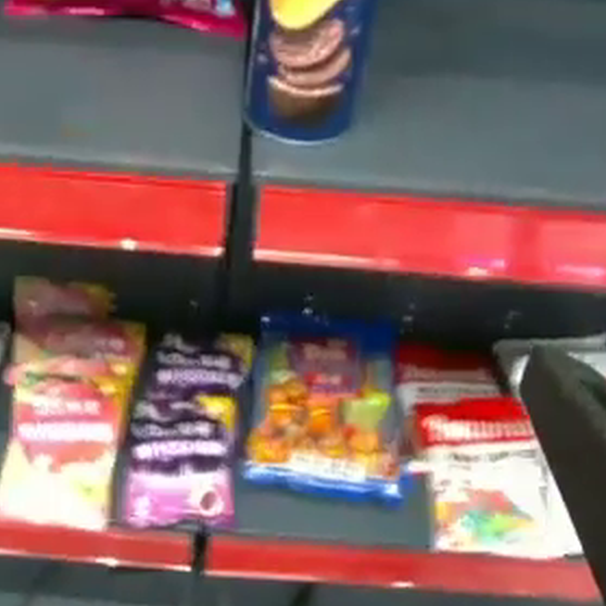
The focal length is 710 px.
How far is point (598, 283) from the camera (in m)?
0.395
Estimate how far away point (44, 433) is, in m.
0.725
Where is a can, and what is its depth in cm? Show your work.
Position in the image: (309, 53)
Endpoints: (251, 58), (360, 73)
Span in pixels = √((360 − 251)² + (73 − 58)²) = 110 px
Real span ≈ 6.2 cm
Distance from the camera = focal length × real span / span in pixels = 710 × 6.2 / 110 = 40.0 cm
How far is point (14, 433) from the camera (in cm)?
74.7
